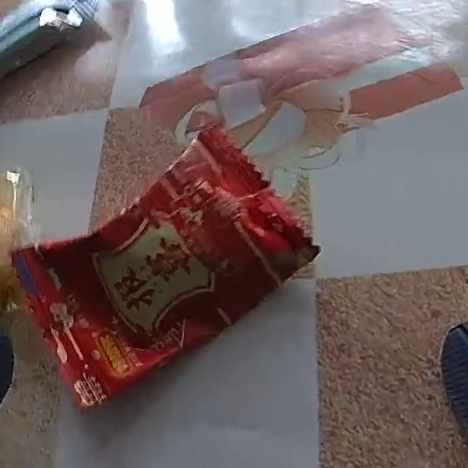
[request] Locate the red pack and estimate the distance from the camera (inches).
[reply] (165, 265), 4.6 in
